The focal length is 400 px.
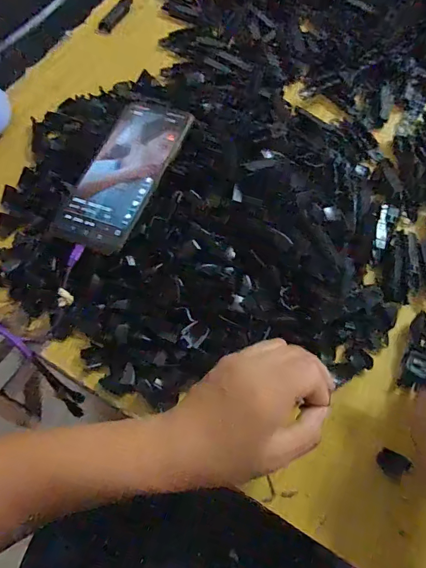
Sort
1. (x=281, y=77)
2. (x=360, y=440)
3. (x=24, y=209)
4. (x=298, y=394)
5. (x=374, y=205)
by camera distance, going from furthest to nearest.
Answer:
(x=281, y=77)
(x=24, y=209)
(x=374, y=205)
(x=360, y=440)
(x=298, y=394)

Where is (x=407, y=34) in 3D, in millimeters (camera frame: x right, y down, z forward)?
(231, -298, 444)

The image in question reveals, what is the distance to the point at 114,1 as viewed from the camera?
1.736 ft

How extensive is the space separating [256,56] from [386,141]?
0.19 metres

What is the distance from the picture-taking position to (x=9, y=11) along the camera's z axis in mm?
818

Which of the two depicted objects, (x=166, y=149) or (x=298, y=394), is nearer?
(x=298, y=394)

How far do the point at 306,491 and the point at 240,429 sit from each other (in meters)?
0.12

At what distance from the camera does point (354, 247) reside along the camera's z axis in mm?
355

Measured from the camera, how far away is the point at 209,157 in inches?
14.89

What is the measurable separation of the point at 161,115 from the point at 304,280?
22.5 cm

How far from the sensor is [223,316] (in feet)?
1.11

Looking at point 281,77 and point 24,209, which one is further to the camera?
point 281,77

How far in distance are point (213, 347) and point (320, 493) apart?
14.0 cm

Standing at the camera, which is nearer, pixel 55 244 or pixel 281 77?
pixel 55 244

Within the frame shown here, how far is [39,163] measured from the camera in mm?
428

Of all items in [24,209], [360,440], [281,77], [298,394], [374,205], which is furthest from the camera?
[281,77]

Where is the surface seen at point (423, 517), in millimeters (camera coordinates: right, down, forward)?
(156, 172, 292)

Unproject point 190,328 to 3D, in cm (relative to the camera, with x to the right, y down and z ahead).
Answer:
(-1.7, 3.6, 33.6)

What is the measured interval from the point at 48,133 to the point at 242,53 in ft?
0.81

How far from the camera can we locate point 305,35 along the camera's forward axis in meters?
0.47

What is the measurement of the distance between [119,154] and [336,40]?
30.4 centimetres

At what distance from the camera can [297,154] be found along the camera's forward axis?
0.38 metres

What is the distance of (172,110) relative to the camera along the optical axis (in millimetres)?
409
